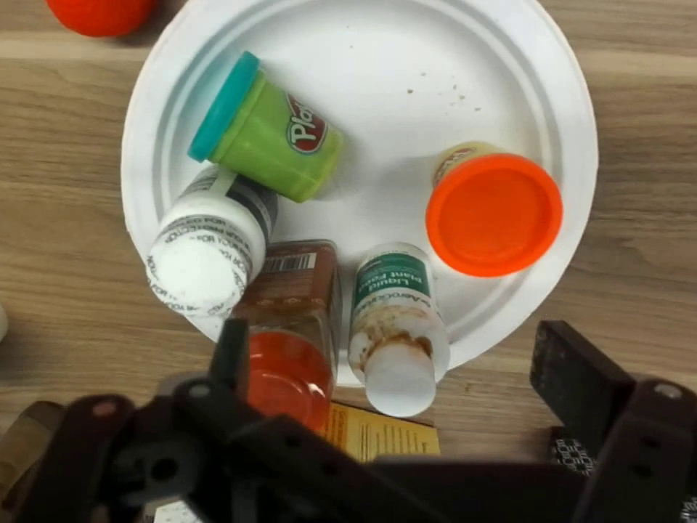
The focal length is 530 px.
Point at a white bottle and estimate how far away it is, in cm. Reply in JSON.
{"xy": [205, 262], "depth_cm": 20.0}
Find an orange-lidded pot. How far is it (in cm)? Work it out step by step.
Location: (495, 202)
Edge pixels: (433, 192), (554, 238)
Apparent span = sqrt((554 - 433)^2 + (238 - 192)^2) = 129 px
Real span ≈ 5.1 cm
Depth = focal length * real span / apparent span = 530 * 5.1 / 129 = 21.0 cm
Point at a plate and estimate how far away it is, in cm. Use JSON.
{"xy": [430, 75], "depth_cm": 23.9}
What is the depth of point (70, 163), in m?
0.28
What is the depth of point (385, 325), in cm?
21.3
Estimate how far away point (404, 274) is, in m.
0.24
